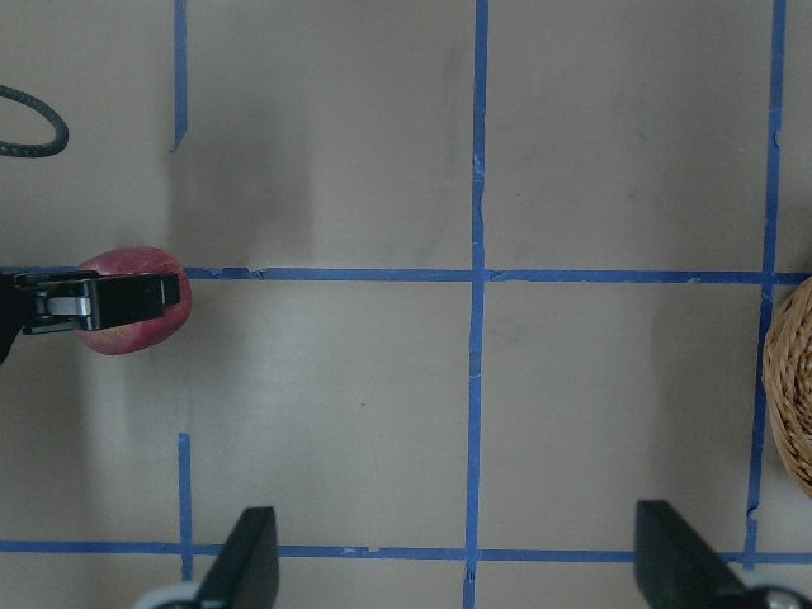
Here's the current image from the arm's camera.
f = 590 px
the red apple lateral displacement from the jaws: left by 197 millimetres
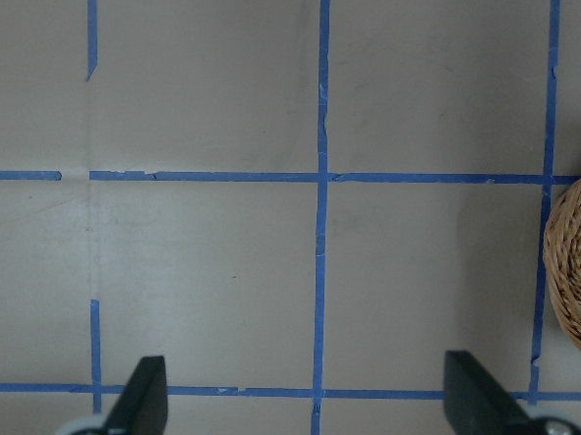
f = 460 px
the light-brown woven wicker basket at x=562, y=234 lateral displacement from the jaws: right by 253 millimetres
